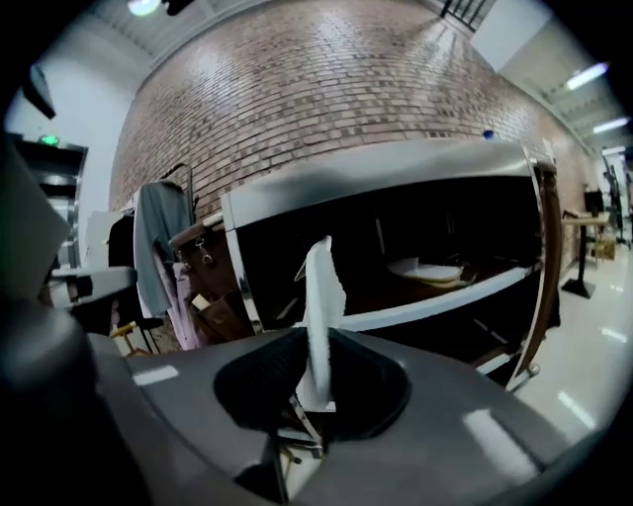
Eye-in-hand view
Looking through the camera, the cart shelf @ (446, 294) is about 0.265 meters away.
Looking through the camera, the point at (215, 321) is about 0.289 meters away.
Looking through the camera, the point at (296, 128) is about 0.669 meters away.
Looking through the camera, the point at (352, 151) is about 0.215 meters away.
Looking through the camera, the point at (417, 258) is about 0.420 meters away.
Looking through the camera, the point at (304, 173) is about 0.233 meters away.
